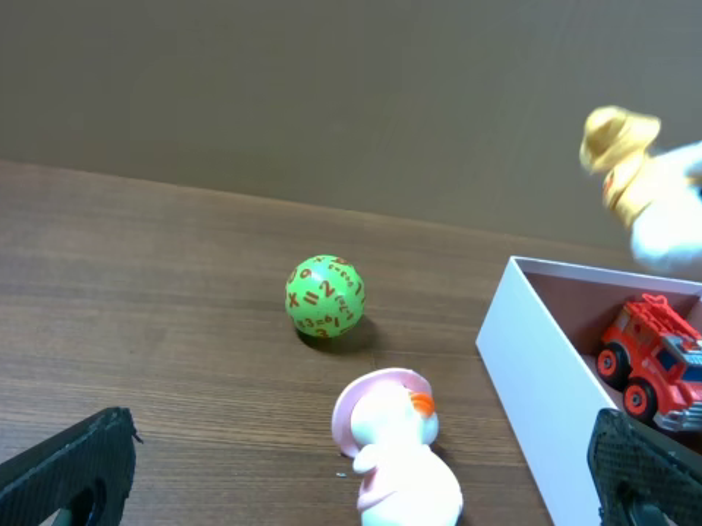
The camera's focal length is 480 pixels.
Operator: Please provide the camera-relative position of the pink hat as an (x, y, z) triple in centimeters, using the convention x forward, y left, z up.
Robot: 29.5, -2.2, -7.0
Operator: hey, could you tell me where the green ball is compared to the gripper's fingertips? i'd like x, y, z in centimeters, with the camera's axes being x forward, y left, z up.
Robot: 25.7, 2.8, 1.1
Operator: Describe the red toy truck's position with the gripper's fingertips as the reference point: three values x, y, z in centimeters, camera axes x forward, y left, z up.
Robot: 26.9, -22.7, -4.3
